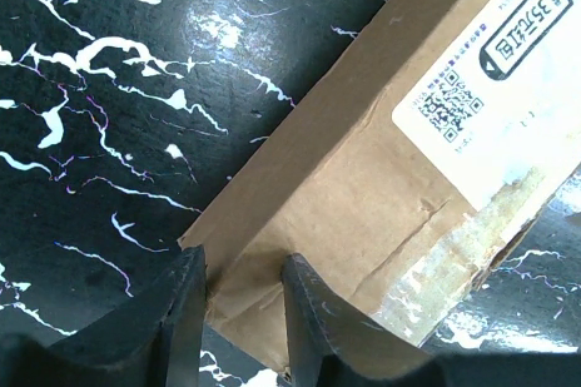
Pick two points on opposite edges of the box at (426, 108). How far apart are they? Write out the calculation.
Physical span ≈ 8.5 cm
Edge pixels: (352, 44), (541, 207)
Span in the image = √((541 - 352)² + (207 - 44)²) = 250 px
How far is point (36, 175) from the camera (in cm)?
19.4
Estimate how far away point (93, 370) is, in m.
0.043
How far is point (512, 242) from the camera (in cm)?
16.3
